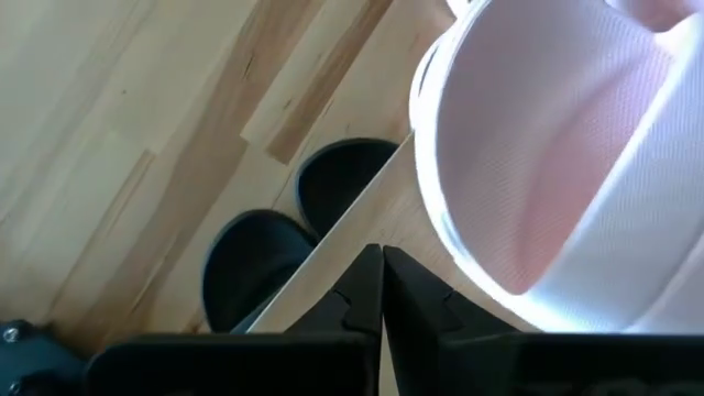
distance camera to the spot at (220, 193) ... 28.0 centimeters.
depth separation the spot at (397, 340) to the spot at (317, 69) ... 19.6 centimeters.
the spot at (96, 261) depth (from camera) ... 27.9 centimeters.
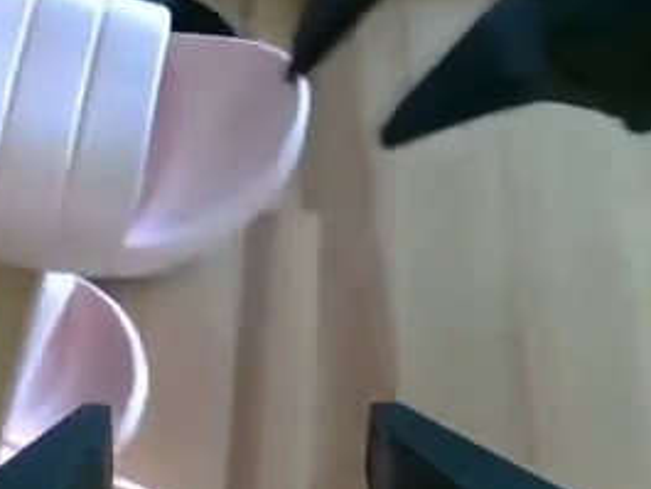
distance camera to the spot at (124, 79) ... 25.7 centimeters.
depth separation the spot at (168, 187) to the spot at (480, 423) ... 15.9 centimeters.
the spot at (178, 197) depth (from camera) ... 28.0 centimeters.
